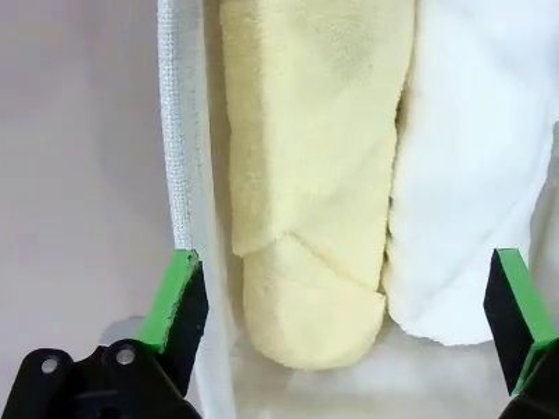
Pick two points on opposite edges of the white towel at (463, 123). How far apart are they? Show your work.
Physical size ≈ 6.5 cm
Edges: (401, 121), (554, 128)
Apparent size = sqrt((554 - 401)^2 + (128 - 121)^2) = 153 px
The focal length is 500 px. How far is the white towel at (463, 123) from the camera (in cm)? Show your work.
Distance from the camera = focal length * physical size / apparent size = 500 * 6.5 / 153 = 21.2 cm
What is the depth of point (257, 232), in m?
0.212
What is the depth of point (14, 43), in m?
0.248
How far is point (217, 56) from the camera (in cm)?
16.8
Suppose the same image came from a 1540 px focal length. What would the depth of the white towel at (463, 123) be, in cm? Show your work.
Distance from the camera = focal length * physical size / apparent size = 1540 * 6.5 / 153 = 65.4 cm
